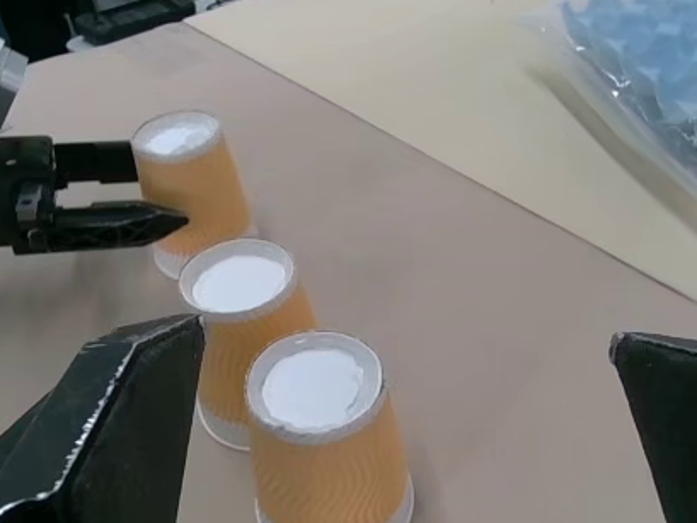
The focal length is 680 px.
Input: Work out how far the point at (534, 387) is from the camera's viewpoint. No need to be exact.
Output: The camera is separated from the point at (534, 387) by 336 millimetres.
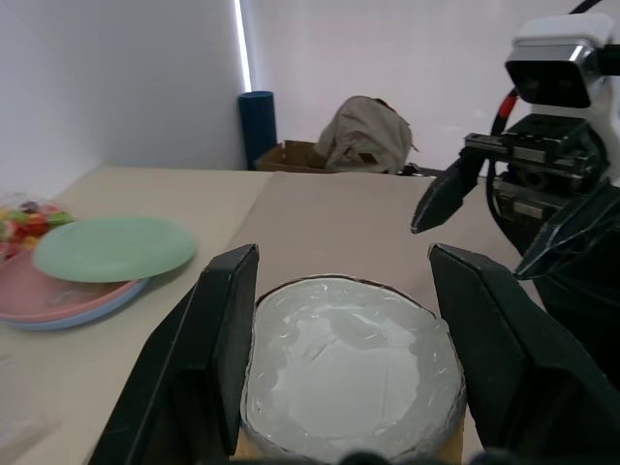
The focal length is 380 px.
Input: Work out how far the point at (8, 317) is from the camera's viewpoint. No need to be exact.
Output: The camera is separated from the point at (8, 317) by 399 millimetres.
